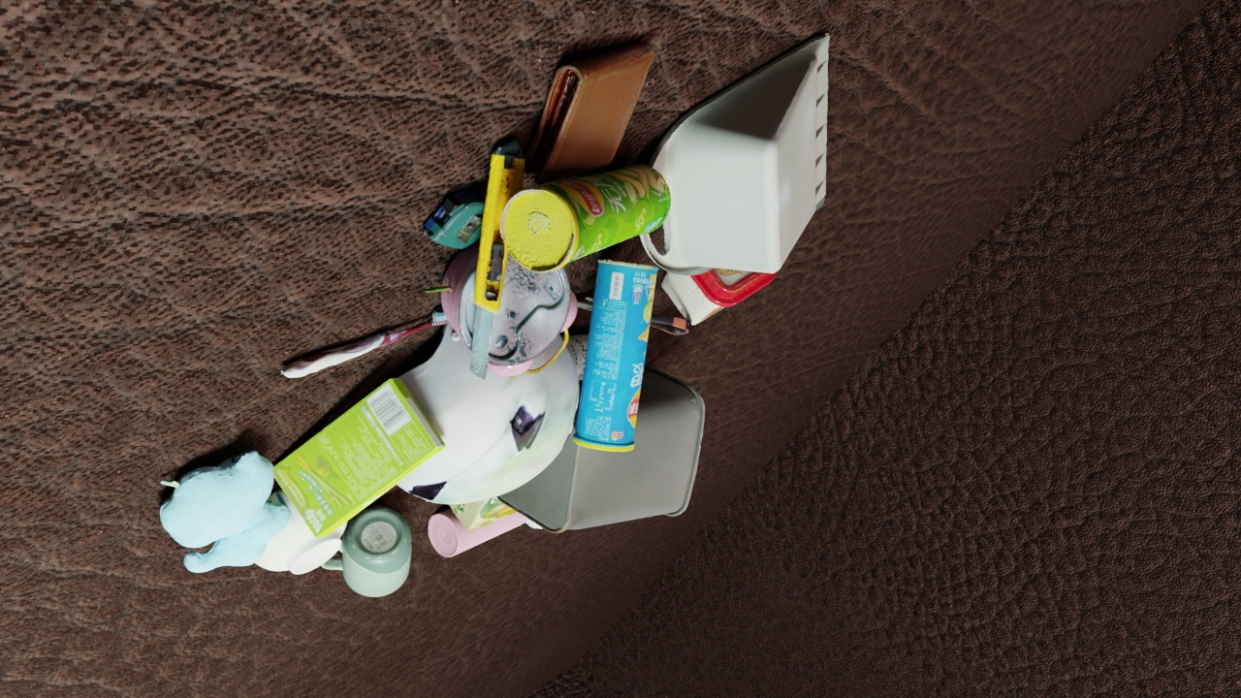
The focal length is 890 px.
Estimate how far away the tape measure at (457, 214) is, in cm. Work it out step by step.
Edges: (458, 190), (458, 249)
Real span parallel to the image plane: about 5.1 cm
Span in the image = 249 - 190 = 59 px
Depth = focal length * real span / span in the image = 890 * 5.1 / 59 = 76.9 cm
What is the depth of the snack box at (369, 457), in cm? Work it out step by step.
Edges: (291, 505), (419, 408)
Real span parallel to the image plane: about 15.8 cm
Span in the image = sqrt((419 - 291)^2 + (505 - 408)^2) = 161 px
Depth = focal length * real span / span in the image = 890 * 15.8 / 161 = 87.3 cm
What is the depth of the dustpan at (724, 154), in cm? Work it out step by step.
Edges: (774, 61), (774, 273)
Real span parallel to the image plane: about 23.8 cm
Span in the image = 273 - 61 = 212 px
Depth = focal length * real span / span in the image = 890 * 23.8 / 212 = 99.9 cm
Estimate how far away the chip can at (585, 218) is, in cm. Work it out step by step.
Edges: (502, 238), (670, 198)
Real span parallel to the image plane: about 15.9 cm
Span in the image = sqrt((670 - 502)^2 + (238 - 198)^2) = 173 px
Depth = focal length * real span / span in the image = 890 * 15.9 / 173 = 81.8 cm
